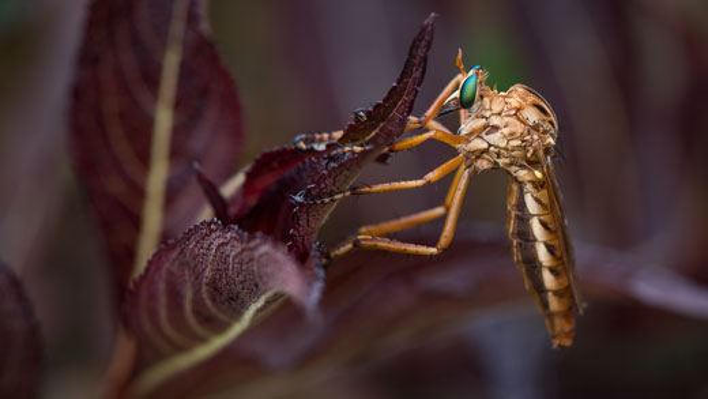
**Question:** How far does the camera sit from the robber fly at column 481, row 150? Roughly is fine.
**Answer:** 0.08 m

